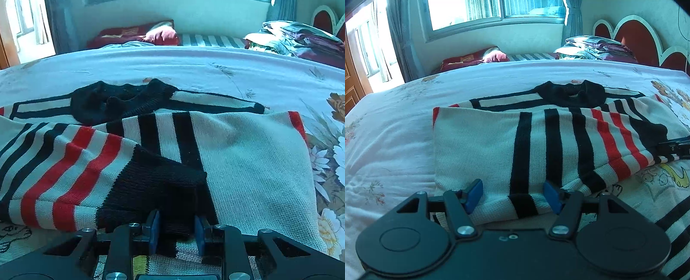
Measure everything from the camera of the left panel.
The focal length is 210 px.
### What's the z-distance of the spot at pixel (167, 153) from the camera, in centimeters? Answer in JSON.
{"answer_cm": 20.6}

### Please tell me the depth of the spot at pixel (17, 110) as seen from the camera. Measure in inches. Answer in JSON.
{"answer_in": 11.3}

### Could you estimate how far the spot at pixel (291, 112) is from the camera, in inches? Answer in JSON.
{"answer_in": 9.2}

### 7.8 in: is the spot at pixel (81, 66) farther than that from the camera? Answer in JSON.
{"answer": true}

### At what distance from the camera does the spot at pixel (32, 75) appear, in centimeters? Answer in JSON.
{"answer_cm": 42.1}

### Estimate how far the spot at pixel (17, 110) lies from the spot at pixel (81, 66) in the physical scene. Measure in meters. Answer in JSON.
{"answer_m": 0.180}

